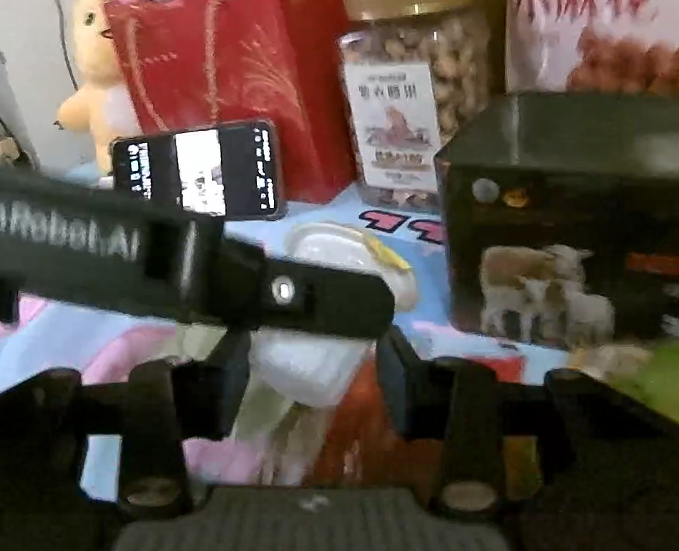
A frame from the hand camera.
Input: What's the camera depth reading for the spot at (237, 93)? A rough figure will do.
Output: 389mm
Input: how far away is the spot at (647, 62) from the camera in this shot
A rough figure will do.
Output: 255mm
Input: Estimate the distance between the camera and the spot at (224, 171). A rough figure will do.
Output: 402mm
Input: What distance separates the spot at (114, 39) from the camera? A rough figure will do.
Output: 434mm
